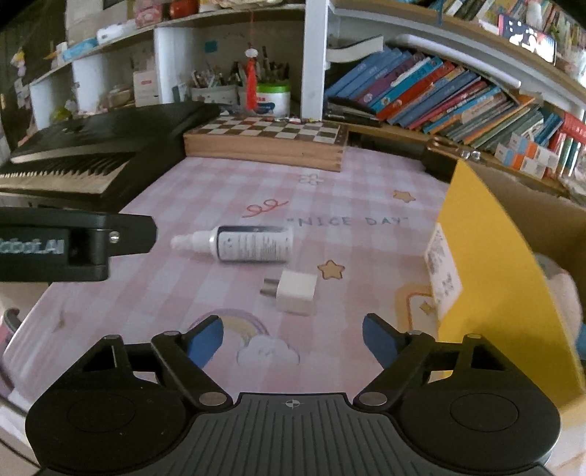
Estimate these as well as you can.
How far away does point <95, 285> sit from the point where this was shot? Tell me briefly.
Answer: Its depth is about 8.8 in.
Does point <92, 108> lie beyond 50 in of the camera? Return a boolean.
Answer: false
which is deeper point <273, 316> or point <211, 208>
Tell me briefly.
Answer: The more distant is point <211, 208>.
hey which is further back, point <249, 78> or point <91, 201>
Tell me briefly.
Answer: I think point <249, 78>.
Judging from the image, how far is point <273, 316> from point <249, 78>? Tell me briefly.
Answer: About 19.6 in apart.
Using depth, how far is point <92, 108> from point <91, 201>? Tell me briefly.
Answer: Straight line: 25.4 in.
